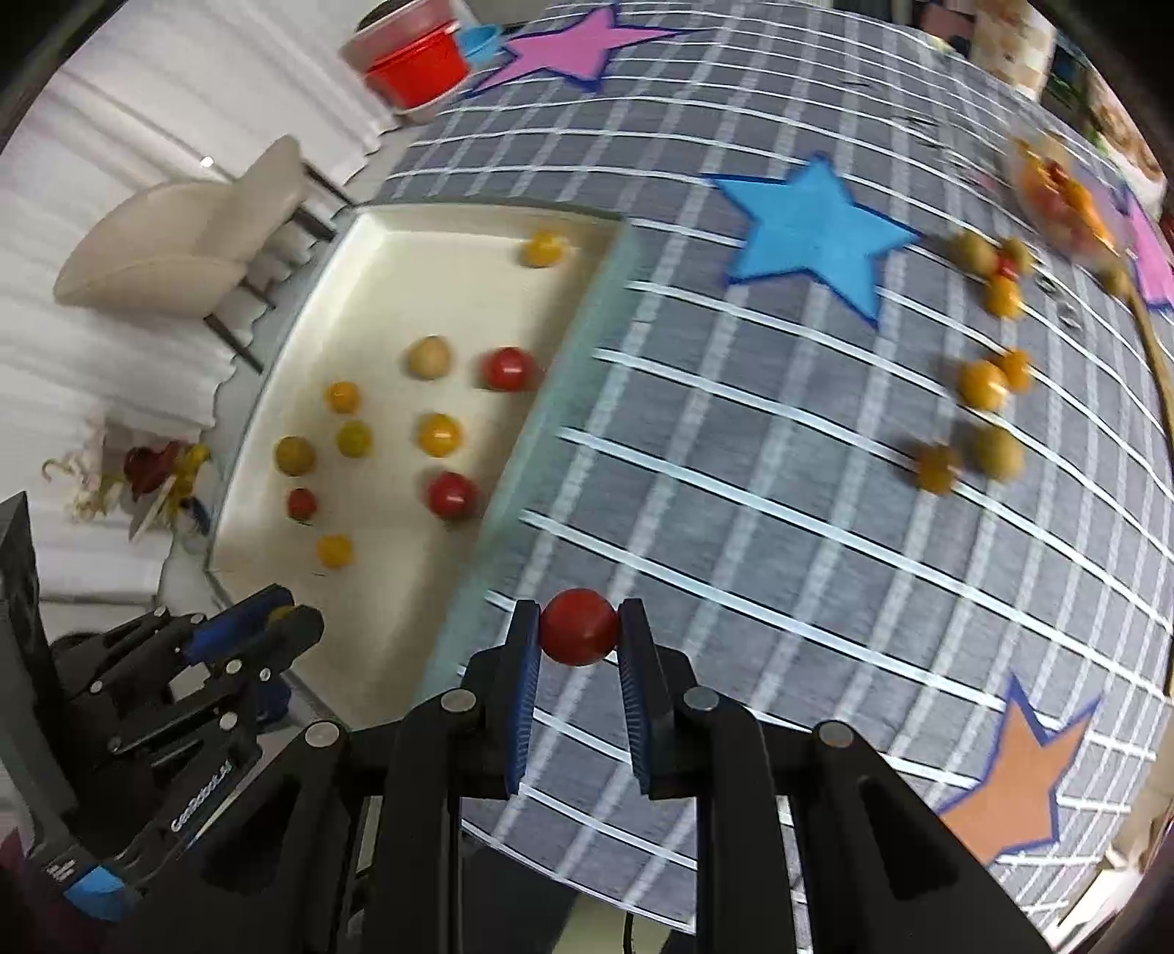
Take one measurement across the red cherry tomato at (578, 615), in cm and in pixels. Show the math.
Actual size ~ 2.0 cm
Edges: (578, 588), (578, 665)
Size in the image = 665 - 588 = 77 px
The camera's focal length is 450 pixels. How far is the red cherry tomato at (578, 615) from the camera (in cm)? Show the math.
Distance from the camera = focal length * actual size / size in the image = 450 * 2.0 / 77 = 11.7 cm
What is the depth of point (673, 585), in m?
0.187
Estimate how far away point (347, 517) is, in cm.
23.8
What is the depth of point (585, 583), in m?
0.199
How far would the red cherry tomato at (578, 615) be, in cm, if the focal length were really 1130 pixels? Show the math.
Distance from the camera = focal length * actual size / size in the image = 1130 * 2.0 / 77 = 29.4 cm
